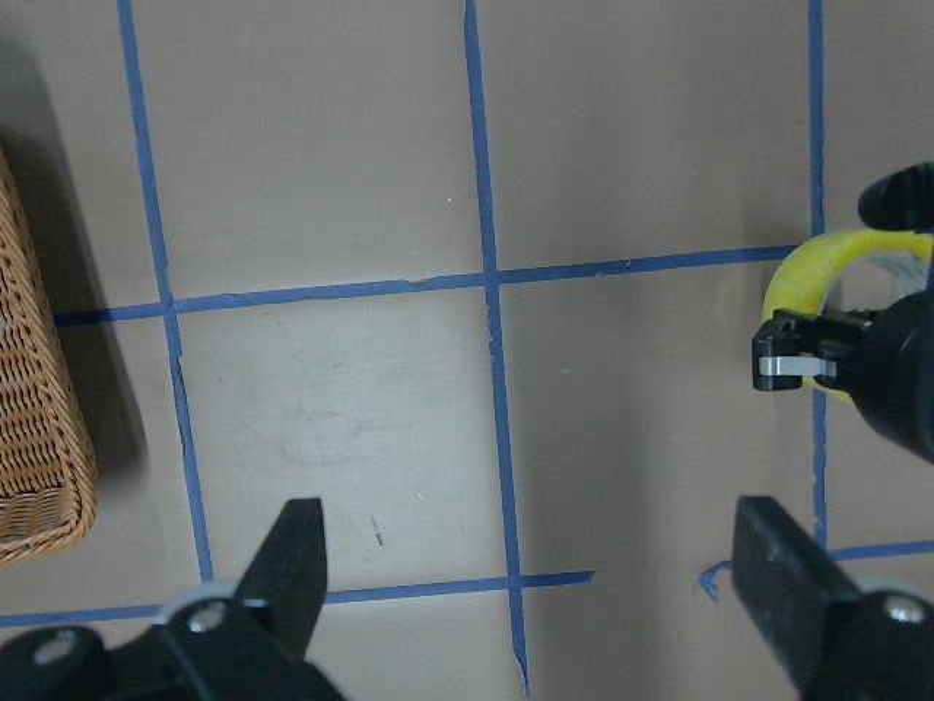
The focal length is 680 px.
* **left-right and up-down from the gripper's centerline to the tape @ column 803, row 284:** 17.9 centimetres right / 2.4 centimetres up.
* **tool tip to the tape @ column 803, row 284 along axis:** 26.9 centimetres.
